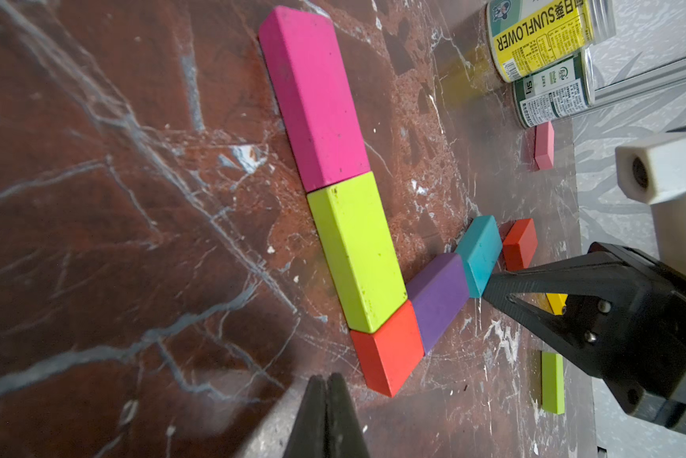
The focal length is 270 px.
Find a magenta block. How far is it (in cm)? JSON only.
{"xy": [296, 35], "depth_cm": 9.6}
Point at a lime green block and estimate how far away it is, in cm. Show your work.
Position in the image: (346, 205)
Edges: (339, 183), (383, 323)
Apparent size = sqrt((383 - 339)**2 + (323 - 183)**2) = 147 px
True size ~ 5.9 cm
Distance from the camera = focal length * true size / apparent size = 270 * 5.9 / 147 = 10.8 cm
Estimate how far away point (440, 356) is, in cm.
17.1
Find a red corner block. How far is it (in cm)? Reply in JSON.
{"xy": [391, 351], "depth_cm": 11.8}
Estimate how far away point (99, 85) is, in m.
0.072
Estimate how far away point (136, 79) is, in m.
0.077
